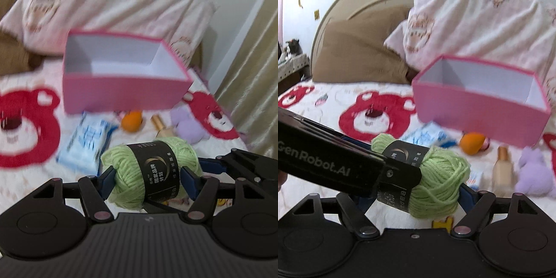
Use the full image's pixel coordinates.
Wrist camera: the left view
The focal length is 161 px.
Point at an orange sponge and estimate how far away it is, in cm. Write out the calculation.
Position in the image: (132, 121)
Edge pixels: (131, 111), (131, 133)
Size in the image = 133 − 111 = 22 px
Actual size ≈ 4.6 cm
Depth = focal length × actual size / size in the image = 161 × 4.6 / 22 = 33.7 cm
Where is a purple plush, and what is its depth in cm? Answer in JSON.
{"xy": [186, 126], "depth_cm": 37.3}
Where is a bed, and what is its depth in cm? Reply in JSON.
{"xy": [18, 192], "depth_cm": 20.3}
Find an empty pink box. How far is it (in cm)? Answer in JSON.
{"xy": [123, 96], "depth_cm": 33.8}
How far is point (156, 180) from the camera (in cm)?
13.7
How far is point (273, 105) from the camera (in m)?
0.586
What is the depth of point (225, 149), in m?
0.404
